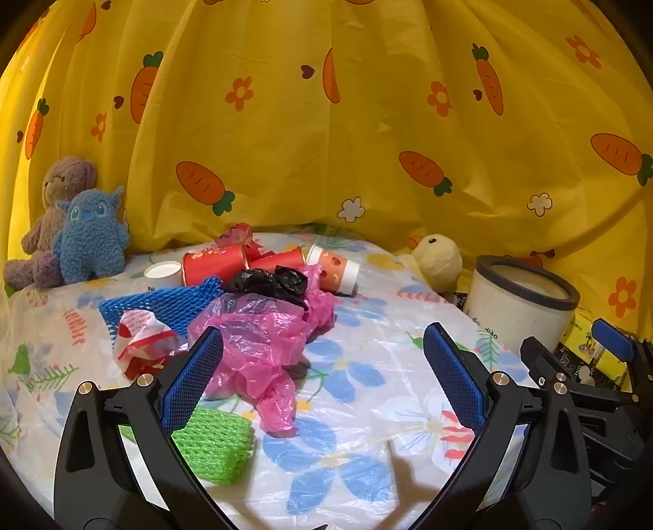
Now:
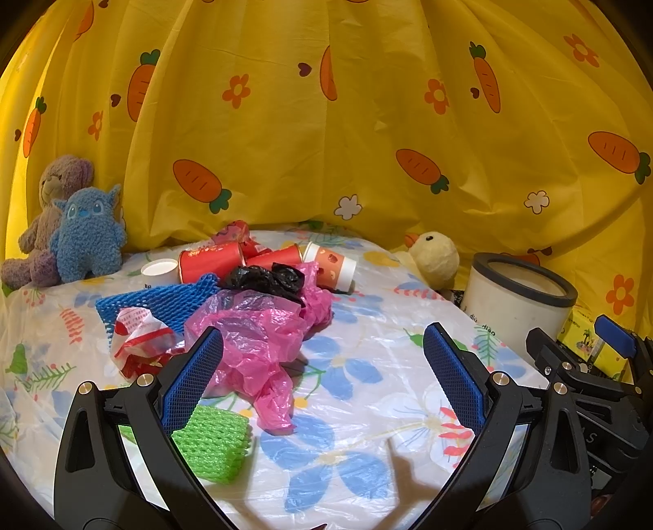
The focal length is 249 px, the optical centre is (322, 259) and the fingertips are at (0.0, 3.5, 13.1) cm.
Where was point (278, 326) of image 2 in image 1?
[281, 329]
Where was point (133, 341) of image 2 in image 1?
[137, 343]
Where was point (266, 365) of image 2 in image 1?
[269, 368]
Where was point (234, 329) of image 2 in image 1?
[237, 332]
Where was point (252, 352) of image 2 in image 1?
[255, 355]
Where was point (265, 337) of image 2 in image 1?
[268, 341]
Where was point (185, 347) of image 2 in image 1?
[187, 349]
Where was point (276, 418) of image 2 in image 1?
[278, 421]
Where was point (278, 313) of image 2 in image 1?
[281, 317]
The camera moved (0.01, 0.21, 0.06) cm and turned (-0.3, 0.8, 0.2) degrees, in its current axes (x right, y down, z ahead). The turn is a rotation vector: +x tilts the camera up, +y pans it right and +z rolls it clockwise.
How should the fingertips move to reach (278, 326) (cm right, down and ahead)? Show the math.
In image 1: (281, 329)
Lens distortion: small
Without the rotation = (281, 329) rotated by (0.3, -0.8, -0.2) degrees = (278, 328)
Shift in y = 328 − 326 = 2 px, too small to triangulate
Estimated depth ≈ 19.5 cm
Right of the camera ≈ -3.6 cm
Down from the camera ≈ 5.4 cm
Offset = (right, down, depth) − fingertips = (-3.6, 5.4, 19.5) − (0.0, 3.5, 13.1) = (-3.6, 1.9, 6.4) cm
If I closed now, would that point be between the fingertips? no
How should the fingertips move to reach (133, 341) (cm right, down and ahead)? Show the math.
In image 1: (137, 343)
Lens distortion: too large to triangulate
Estimated depth ≈ 16.4 cm
Right of the camera ≈ -16.8 cm
Down from the camera ≈ 7.3 cm
Offset = (right, down, depth) − fingertips = (-16.8, 7.3, 16.4) − (0.0, 3.5, 13.1) = (-16.8, 3.8, 3.3) cm
If I closed now, would that point be between the fingertips? no
